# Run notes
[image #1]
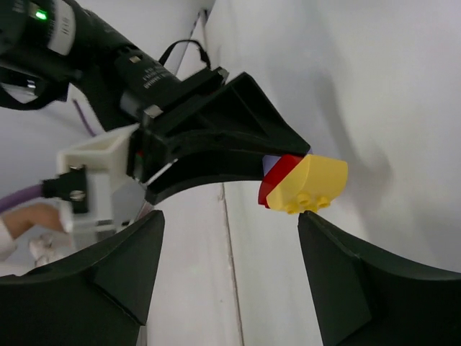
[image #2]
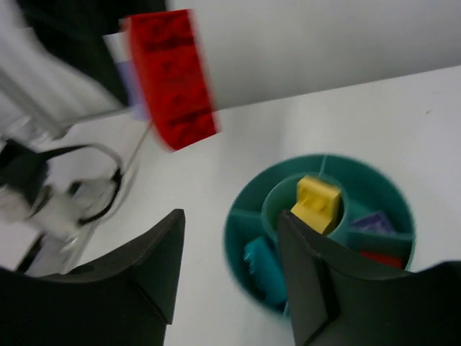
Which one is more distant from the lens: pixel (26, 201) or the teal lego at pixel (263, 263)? pixel (26, 201)
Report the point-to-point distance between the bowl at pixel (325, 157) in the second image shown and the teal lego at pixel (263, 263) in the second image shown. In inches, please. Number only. 4.4
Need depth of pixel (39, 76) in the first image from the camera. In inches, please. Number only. 7.1
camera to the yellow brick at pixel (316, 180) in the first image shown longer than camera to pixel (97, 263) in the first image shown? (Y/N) Y.
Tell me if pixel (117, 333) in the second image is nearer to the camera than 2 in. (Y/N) N.
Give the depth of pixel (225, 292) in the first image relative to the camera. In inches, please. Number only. 17.3
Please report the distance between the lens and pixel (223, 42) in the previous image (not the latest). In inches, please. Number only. 23.0
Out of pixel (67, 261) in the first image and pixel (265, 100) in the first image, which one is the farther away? pixel (265, 100) in the first image
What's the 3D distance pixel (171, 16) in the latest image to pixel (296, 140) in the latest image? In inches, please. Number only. 12.4
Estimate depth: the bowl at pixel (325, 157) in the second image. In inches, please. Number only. 10.1
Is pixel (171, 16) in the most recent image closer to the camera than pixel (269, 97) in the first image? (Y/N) Y.
